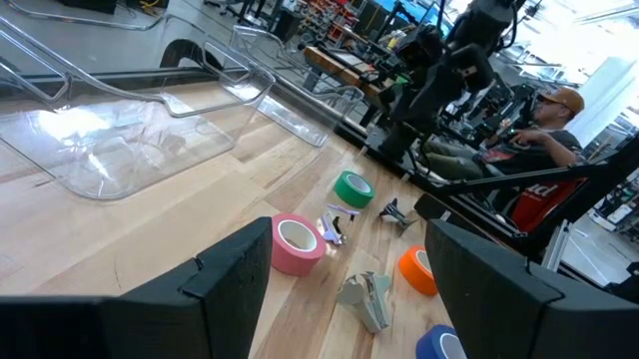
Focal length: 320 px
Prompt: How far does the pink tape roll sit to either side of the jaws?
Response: Left 3.5 centimetres

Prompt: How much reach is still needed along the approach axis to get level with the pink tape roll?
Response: 19.0 centimetres

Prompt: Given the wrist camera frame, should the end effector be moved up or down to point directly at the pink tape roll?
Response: Down

